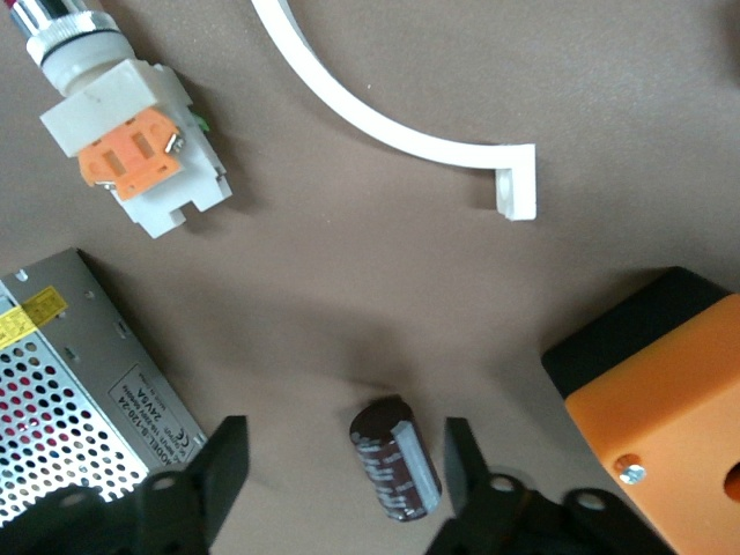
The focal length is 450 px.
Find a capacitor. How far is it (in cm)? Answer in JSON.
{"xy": [397, 458], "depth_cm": 17.9}
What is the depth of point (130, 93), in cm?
13.6
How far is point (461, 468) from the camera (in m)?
0.125
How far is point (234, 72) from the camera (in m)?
0.160
